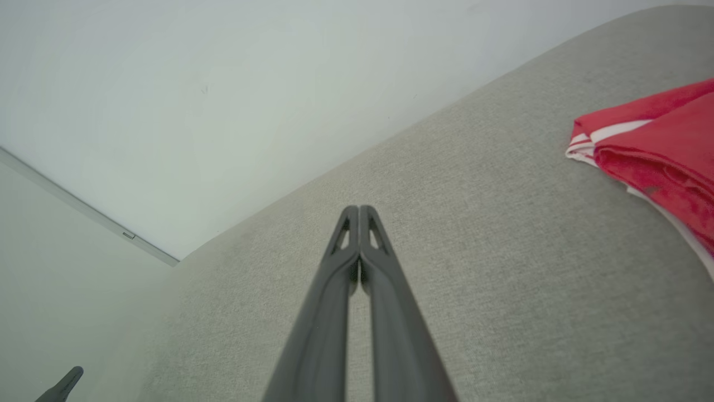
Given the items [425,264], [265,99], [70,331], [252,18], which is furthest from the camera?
[70,331]

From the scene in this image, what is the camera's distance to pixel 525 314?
0.543ft

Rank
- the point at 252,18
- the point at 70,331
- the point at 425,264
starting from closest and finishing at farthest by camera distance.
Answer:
1. the point at 425,264
2. the point at 252,18
3. the point at 70,331

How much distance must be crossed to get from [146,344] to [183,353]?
0.155 meters

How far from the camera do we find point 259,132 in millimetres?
665

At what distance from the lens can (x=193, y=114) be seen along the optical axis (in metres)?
0.649

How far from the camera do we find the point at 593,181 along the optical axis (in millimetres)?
194

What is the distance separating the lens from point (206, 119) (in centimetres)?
65.3

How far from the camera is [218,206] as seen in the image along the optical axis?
0.834 m

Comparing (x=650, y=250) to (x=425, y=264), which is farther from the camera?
(x=425, y=264)

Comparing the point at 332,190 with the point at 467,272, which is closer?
the point at 467,272

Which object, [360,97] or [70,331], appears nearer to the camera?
[360,97]

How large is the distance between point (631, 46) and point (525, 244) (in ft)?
0.896

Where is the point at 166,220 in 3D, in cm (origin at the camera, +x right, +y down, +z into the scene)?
(-63.1, 7.6, 89.6)

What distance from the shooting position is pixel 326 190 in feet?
1.456

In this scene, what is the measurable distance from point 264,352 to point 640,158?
0.337 meters

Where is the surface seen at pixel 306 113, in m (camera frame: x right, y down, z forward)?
(-0.113, -0.193, 0.626)

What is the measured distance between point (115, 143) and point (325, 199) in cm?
69.4

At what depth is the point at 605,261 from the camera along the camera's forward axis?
15.9cm

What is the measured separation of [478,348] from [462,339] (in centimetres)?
1.1

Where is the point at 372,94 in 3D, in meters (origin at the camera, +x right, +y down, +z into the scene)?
(0.037, -0.224, 0.587)

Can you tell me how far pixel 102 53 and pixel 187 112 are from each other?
204 millimetres

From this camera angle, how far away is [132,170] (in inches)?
30.46
